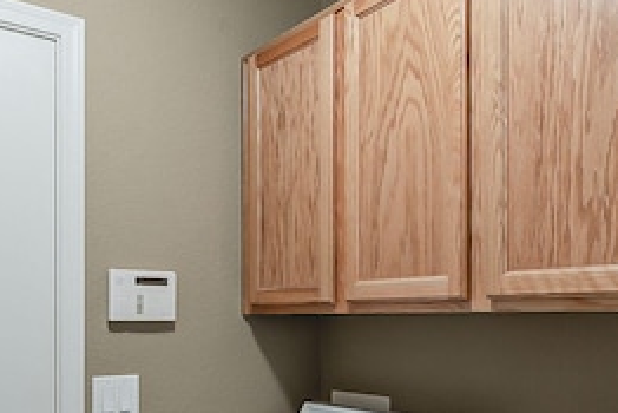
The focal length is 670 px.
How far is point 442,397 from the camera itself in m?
1.80

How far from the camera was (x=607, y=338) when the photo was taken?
147 cm

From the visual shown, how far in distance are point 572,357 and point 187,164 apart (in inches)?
46.4

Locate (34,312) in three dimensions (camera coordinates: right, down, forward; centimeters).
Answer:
(-69, 27, 166)

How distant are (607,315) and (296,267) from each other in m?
0.81

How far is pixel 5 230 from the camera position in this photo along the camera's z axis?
164 centimetres

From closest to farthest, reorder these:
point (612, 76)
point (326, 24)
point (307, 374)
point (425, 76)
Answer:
point (612, 76)
point (425, 76)
point (326, 24)
point (307, 374)

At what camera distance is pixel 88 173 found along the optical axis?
180 cm

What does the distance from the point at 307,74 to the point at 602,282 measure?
1.04 metres

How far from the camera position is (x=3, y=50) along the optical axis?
171 cm

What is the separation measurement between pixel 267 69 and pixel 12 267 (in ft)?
3.02

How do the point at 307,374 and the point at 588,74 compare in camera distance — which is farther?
the point at 307,374

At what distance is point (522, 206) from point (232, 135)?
1063 millimetres

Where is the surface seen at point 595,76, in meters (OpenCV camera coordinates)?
(0.50, -0.22, 1.21)

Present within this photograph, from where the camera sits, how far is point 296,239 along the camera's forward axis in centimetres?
187

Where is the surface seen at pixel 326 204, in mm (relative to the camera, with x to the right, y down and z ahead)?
(47, 4, 1766)

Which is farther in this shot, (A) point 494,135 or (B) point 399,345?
(B) point 399,345

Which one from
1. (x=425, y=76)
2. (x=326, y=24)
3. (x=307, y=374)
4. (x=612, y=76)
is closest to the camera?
(x=612, y=76)

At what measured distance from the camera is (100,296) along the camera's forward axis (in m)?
1.77

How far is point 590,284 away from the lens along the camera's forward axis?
115 centimetres

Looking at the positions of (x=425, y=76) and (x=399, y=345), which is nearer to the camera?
(x=425, y=76)

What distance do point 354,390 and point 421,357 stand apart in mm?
291

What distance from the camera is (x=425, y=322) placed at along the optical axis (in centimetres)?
188
